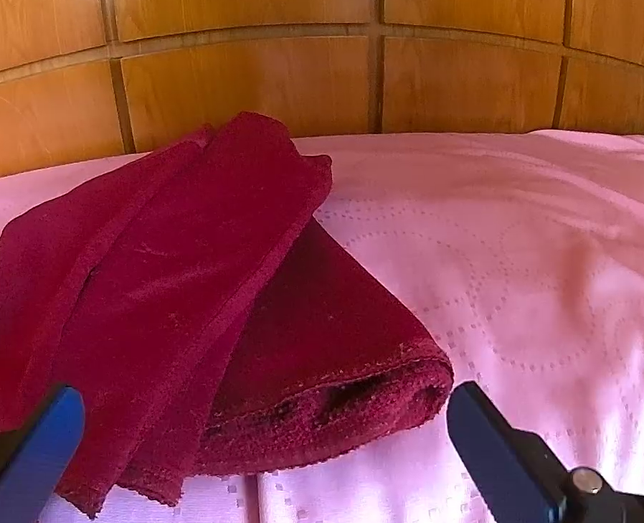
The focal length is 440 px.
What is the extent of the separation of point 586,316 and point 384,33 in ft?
1.528

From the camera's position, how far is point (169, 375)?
0.158 m

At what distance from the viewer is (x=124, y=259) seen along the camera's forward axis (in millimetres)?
223

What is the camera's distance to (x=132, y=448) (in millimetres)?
137

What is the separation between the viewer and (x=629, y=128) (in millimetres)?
775

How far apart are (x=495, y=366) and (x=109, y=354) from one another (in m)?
0.215

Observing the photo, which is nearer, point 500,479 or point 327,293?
point 500,479

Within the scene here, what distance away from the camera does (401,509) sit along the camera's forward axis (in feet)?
0.552

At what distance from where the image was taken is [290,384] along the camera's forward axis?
173 mm

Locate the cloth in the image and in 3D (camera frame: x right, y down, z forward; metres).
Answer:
[162, 302], at (-0.072, 0.019, 0.193)

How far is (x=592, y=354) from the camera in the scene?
0.259 meters

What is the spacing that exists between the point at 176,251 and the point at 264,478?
0.124 m

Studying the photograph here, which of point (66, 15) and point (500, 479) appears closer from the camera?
point (500, 479)

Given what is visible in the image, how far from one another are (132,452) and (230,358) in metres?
0.060

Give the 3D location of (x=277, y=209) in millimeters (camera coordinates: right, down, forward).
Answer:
(-26, -31, 261)

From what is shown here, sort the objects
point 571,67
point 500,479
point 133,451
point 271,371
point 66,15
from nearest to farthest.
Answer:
point 500,479 → point 133,451 → point 271,371 → point 66,15 → point 571,67

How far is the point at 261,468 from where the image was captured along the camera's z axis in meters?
0.167

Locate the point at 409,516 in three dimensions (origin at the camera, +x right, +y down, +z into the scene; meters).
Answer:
(0.041, 0.108, 0.167)
